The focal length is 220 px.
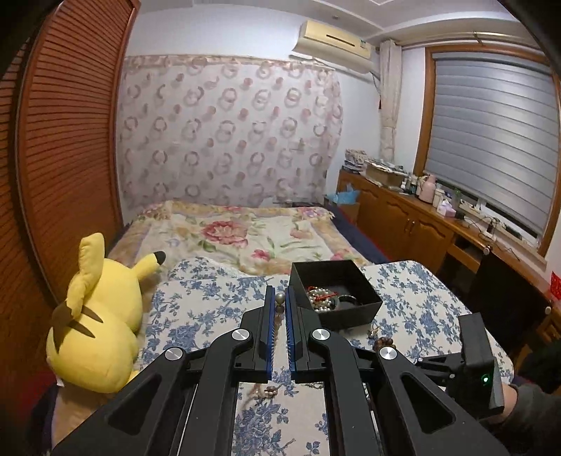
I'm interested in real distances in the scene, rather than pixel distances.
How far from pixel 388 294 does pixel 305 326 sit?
1.356 feet

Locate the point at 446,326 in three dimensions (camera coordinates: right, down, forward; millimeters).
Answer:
(357, 187, 334)

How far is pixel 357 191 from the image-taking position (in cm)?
205.2

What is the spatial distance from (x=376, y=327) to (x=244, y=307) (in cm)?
23.9

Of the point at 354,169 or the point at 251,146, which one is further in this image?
the point at 354,169

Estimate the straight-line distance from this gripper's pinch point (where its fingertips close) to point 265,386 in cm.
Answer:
19.1

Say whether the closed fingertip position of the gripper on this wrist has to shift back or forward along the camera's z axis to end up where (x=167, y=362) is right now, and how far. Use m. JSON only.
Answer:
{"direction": "back", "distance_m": 0.071}

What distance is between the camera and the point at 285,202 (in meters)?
2.346

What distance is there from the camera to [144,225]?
104.7 cm

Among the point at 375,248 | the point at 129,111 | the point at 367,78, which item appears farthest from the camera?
the point at 367,78

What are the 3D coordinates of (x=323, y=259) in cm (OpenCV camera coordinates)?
(21.1, 10.0, 104.3)

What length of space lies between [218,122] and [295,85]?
2.794 ft

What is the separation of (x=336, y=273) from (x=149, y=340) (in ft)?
1.205

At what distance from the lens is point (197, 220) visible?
1263mm

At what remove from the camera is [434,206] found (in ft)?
4.703

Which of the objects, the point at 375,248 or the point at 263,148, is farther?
the point at 263,148

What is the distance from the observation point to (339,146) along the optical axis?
2.224m

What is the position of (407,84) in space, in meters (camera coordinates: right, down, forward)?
(1.361, -1.658, 1.557)

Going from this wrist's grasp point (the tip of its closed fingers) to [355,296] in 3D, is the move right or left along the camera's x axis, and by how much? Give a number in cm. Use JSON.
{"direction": "right", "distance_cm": 14.8}

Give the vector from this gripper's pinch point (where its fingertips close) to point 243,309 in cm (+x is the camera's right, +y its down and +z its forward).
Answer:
(-6.4, 8.7, 22.4)

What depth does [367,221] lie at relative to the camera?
6.417 ft

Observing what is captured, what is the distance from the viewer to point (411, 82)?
4.926 ft

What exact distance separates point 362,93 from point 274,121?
1.142 m

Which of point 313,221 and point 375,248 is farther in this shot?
point 313,221

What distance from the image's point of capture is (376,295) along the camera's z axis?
33.9 centimetres

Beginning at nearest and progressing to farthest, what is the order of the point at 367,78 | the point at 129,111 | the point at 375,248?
the point at 375,248 → the point at 129,111 → the point at 367,78

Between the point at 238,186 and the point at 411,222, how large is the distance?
1635mm
